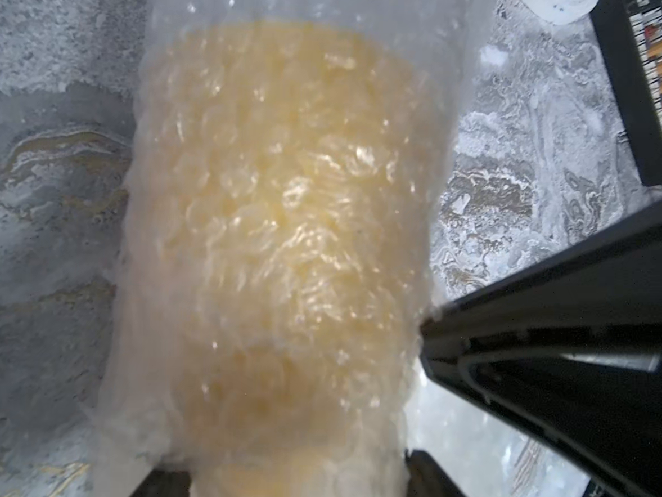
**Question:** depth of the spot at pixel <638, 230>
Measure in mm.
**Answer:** Estimated at 70 millimeters.

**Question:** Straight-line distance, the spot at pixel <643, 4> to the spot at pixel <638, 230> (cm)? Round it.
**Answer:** Best guess: 35 centimeters.

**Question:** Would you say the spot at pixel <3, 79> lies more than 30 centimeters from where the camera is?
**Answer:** No

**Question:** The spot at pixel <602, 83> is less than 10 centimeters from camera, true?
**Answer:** No

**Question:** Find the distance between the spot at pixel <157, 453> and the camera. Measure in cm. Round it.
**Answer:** That's 9 centimeters.

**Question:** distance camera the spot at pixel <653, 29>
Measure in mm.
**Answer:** The camera is 314 millimeters from the spot at pixel <653, 29>.

